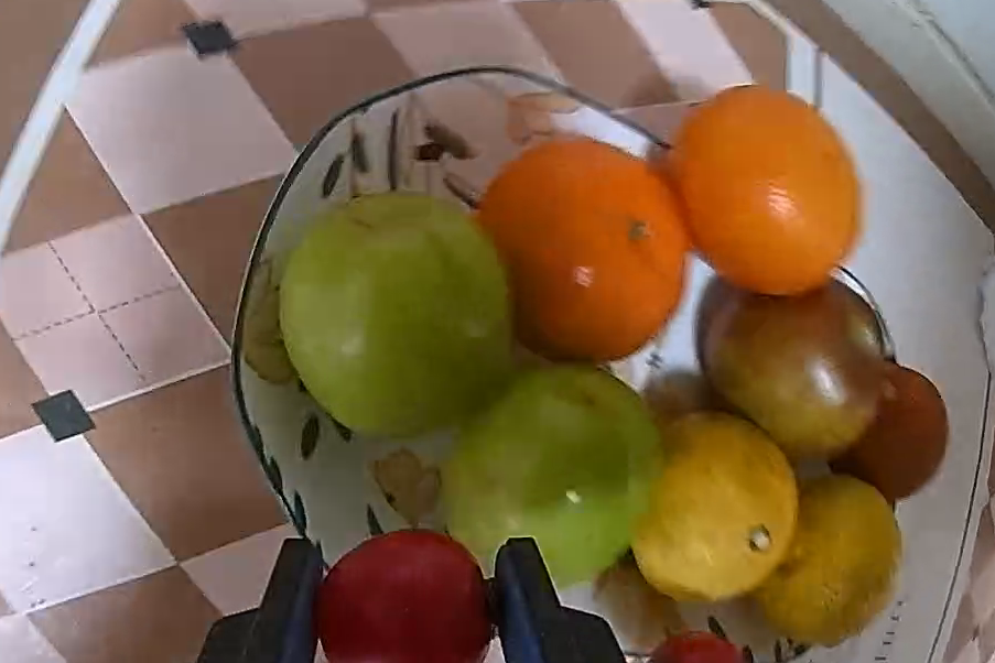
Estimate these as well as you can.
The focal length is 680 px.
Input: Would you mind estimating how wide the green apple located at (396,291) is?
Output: About 5.0 centimeters
